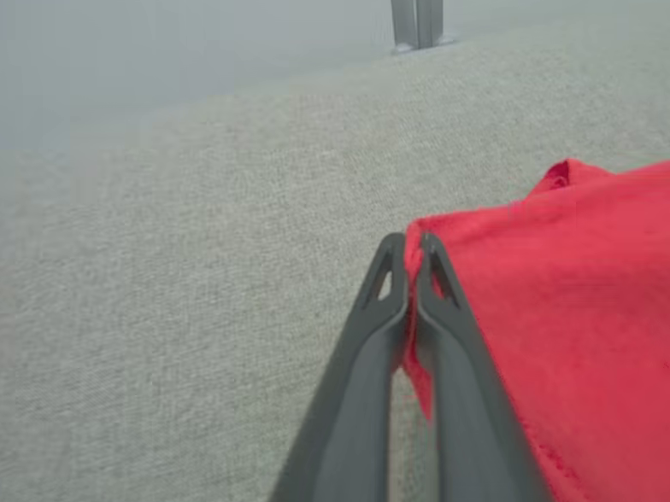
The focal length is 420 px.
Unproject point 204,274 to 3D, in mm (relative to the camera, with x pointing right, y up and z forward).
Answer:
(-55, -10, 192)

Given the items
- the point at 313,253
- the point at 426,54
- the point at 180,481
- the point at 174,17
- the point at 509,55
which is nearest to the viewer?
the point at 180,481

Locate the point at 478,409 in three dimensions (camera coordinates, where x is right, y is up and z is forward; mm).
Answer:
(21, -23, 60)

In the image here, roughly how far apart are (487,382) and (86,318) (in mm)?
180

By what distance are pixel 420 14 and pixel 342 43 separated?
0.399 feet

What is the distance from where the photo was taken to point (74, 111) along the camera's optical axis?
60.9 cm

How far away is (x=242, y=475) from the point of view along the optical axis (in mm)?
138

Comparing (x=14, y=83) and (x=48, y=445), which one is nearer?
(x=48, y=445)

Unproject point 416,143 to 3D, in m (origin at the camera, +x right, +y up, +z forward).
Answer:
(0.045, 0.059, 0.222)

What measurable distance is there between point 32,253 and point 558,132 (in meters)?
0.276

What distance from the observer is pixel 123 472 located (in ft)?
0.485

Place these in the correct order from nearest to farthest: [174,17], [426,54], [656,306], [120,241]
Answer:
[656,306] < [120,241] < [426,54] < [174,17]

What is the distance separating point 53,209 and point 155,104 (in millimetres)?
424

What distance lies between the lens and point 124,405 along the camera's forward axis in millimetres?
162

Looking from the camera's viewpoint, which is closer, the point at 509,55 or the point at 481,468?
the point at 481,468

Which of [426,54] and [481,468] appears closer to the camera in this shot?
[481,468]

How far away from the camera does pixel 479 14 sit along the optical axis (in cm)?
57.7

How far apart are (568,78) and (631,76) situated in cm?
3.9

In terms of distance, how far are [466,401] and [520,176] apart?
0.156 m

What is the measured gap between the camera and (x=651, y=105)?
20.5cm

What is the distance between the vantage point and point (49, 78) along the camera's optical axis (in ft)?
1.879

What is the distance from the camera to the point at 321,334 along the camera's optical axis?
161 mm

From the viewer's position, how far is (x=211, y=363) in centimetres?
16.4
